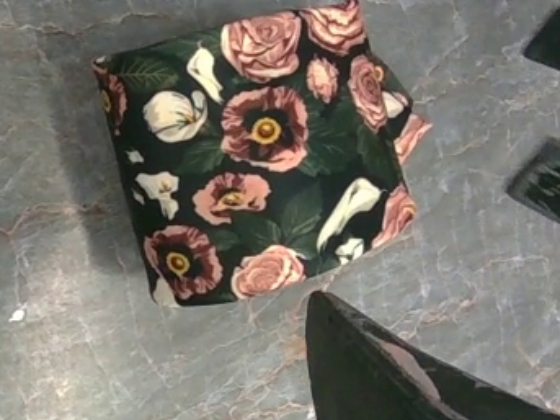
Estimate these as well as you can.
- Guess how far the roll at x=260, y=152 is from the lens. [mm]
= 181
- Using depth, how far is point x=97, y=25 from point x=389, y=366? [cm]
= 14.9
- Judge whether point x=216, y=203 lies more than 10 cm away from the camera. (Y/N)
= Y.
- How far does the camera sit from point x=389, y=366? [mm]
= 105
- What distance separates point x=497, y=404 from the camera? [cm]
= 9.4
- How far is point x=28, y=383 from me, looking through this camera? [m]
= 0.207
